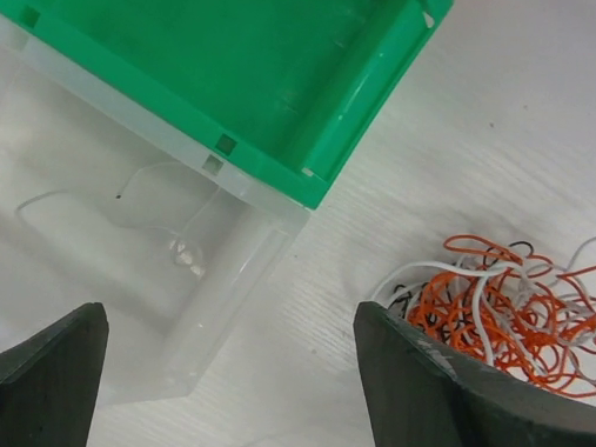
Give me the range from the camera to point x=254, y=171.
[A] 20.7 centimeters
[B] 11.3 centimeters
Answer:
[A]
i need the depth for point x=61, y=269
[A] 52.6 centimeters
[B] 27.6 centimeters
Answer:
[B]
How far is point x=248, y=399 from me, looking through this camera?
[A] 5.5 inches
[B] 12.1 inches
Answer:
[B]
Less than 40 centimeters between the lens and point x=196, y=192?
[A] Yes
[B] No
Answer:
[A]
